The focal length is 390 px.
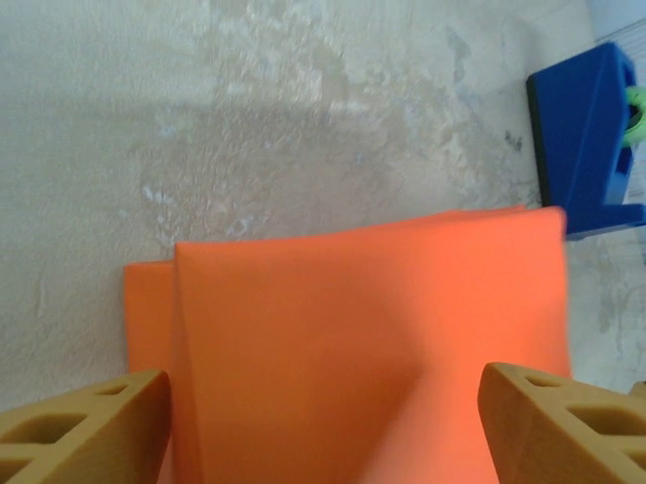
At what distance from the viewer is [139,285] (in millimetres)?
122

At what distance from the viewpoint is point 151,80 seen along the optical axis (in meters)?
0.141

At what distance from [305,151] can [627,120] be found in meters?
0.280

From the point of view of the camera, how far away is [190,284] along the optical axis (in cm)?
8.4

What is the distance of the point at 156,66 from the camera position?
0.143 metres

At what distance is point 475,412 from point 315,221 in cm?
10.0

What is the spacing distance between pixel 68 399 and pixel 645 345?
0.616 meters

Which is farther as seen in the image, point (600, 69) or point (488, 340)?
point (600, 69)

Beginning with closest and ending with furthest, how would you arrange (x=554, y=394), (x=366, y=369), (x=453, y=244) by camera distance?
(x=554, y=394)
(x=366, y=369)
(x=453, y=244)

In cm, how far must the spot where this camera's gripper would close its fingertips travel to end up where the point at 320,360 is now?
0.5

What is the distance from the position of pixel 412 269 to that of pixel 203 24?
0.421 ft

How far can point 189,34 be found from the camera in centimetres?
15.3

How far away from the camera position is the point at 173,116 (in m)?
0.144

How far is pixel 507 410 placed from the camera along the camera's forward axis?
0.266ft

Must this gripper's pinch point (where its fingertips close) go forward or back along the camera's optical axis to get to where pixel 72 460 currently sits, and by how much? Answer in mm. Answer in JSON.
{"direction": "back", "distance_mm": 34}

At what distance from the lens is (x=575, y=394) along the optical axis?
7.3 cm

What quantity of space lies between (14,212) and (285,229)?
93 millimetres

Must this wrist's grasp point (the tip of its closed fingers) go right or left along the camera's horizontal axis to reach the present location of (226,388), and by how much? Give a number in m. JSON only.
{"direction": "left", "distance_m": 0.020}

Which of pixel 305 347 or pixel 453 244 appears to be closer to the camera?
pixel 305 347

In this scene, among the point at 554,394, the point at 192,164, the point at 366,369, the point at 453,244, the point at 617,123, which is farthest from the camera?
the point at 617,123

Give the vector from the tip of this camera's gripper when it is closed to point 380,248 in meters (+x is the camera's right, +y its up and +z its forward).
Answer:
(0.016, 0.032, 0.013)

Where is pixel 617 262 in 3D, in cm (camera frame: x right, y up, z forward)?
(35.0, -2.7, 45.6)

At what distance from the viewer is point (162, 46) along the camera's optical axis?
0.145m

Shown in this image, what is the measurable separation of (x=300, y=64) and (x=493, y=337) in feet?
0.478

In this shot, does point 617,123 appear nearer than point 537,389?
No

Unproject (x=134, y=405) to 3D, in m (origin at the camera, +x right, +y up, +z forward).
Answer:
(-0.037, -0.033, 0.078)

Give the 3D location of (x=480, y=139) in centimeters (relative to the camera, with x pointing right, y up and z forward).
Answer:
(12.0, 7.4, 28.9)
